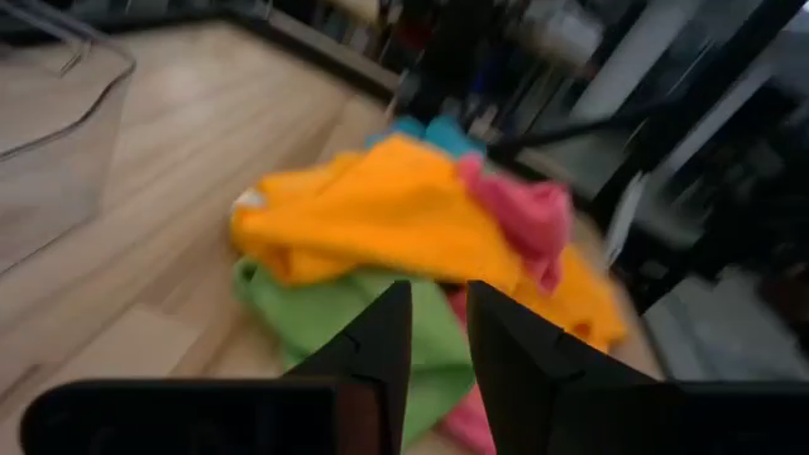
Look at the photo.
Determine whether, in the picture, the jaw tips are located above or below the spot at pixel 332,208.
below

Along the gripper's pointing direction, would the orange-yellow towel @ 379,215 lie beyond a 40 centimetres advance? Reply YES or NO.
NO

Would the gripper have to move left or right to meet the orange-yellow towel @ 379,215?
left

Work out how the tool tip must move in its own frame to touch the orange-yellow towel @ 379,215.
left: 3.1 centimetres, then down: 3.4 centimetres, then forward: 18.4 centimetres

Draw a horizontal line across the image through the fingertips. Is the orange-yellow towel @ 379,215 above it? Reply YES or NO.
YES

